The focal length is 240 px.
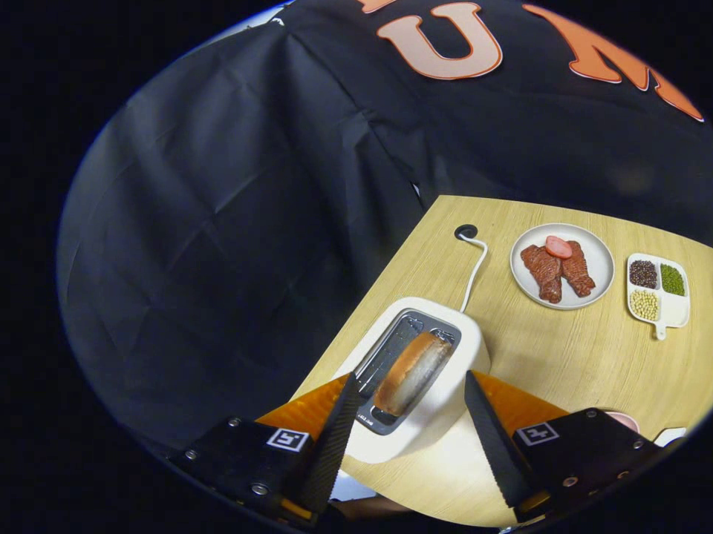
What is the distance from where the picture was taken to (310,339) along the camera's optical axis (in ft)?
3.024

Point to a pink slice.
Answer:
[558, 246]

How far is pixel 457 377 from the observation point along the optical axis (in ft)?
0.616

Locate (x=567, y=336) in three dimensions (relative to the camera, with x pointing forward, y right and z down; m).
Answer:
(0.257, 0.317, 0.124)

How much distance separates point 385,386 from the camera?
169 mm

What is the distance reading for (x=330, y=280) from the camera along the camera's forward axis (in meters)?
0.942

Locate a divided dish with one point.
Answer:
(674,310)

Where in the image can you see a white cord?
(475, 268)

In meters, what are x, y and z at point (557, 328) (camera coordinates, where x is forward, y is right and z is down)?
(0.275, 0.309, 0.112)

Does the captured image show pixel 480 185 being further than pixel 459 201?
Yes

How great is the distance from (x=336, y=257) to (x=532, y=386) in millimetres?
808

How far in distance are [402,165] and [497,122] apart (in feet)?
1.409

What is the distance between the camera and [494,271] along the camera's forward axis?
41.5 cm

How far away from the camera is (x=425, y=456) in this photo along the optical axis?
0.252m

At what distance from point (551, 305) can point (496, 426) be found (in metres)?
0.342

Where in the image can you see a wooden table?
(580, 356)

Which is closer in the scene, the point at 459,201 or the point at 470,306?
the point at 470,306

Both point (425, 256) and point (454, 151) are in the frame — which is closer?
point (425, 256)

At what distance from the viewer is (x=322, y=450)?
0.065 m

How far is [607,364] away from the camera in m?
0.180

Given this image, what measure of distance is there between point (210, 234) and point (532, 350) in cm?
83.3

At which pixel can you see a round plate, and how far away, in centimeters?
(596, 252), 28.8 centimeters
